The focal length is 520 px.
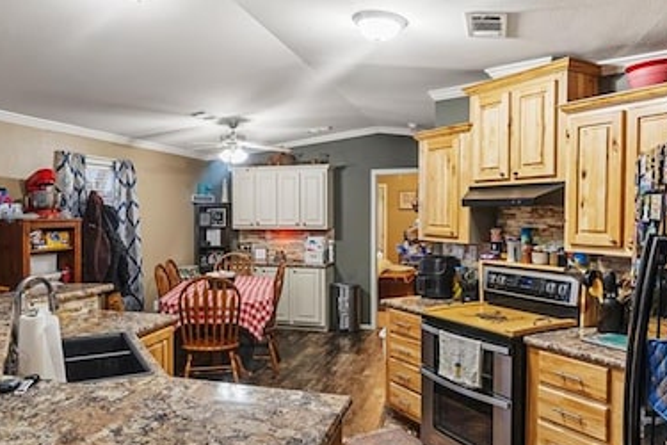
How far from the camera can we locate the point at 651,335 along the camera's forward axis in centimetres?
139

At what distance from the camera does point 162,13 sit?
7.87 ft

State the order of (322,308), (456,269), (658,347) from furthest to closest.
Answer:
(322,308) → (456,269) → (658,347)

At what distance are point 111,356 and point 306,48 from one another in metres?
1.95

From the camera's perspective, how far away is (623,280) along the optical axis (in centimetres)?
276

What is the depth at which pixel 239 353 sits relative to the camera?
543 centimetres

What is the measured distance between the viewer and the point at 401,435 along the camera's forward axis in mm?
3401

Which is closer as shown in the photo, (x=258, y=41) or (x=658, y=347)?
(x=658, y=347)

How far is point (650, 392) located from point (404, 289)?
623 centimetres

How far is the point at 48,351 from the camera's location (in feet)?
5.95

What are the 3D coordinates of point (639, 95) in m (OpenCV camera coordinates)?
(1.46, -0.61, 2.50)

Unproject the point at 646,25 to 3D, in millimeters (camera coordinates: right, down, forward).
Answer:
(1457, -917, 2437)

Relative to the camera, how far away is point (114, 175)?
17.8 feet

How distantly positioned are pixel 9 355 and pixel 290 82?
8.68 feet

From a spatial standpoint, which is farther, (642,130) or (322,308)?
(322,308)

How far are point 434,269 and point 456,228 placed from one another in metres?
0.33

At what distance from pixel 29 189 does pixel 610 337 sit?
14.3ft

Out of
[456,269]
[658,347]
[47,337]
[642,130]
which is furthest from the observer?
[456,269]

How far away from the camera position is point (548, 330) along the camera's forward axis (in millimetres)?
2761

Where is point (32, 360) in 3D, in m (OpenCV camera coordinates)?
(-1.05, 0.48, 1.78)

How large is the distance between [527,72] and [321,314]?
13.8ft

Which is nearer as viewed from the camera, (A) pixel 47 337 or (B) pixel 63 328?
(A) pixel 47 337

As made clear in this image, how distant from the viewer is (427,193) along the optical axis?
3827 millimetres
